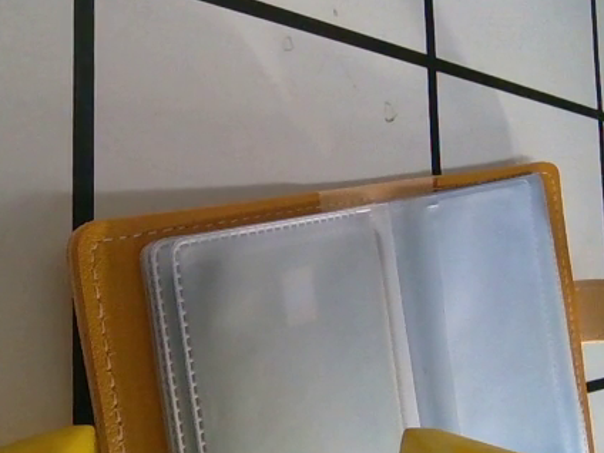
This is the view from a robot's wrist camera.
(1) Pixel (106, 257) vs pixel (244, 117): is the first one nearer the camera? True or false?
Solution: True
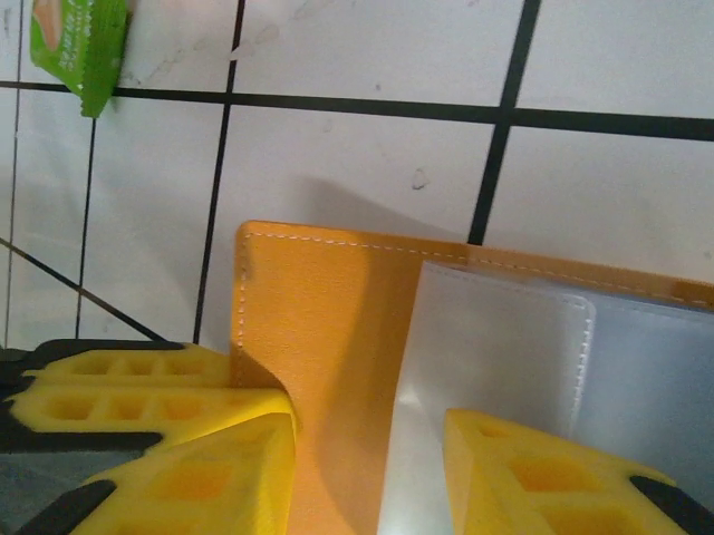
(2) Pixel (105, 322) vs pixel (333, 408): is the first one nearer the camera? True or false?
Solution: False
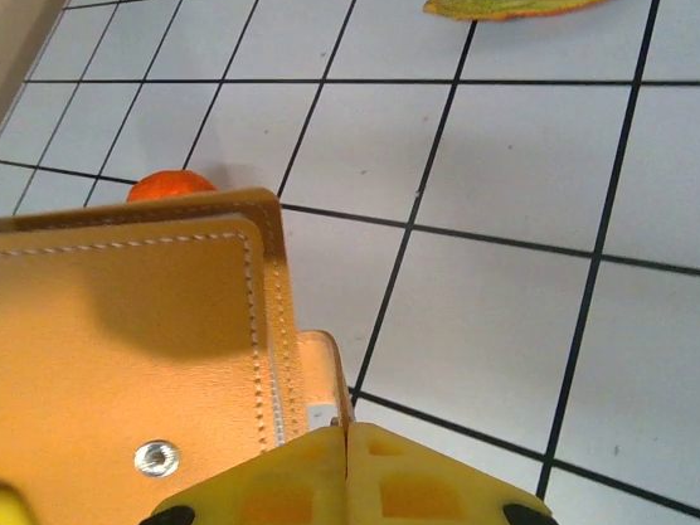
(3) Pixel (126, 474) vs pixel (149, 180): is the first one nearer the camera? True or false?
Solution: True
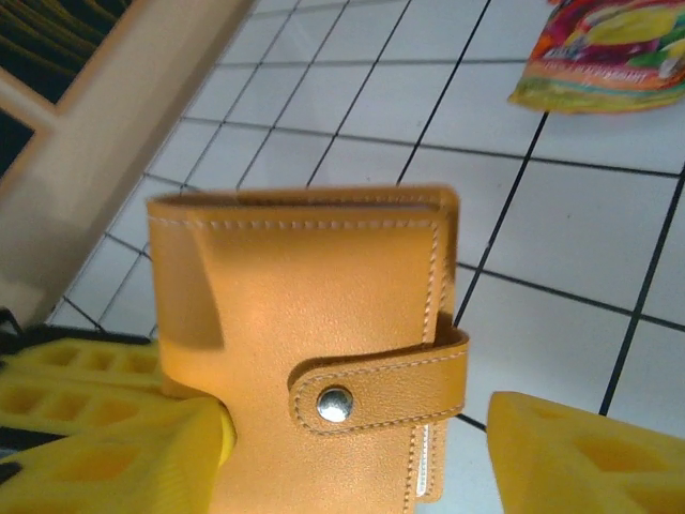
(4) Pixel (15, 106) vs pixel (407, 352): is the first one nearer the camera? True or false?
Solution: False
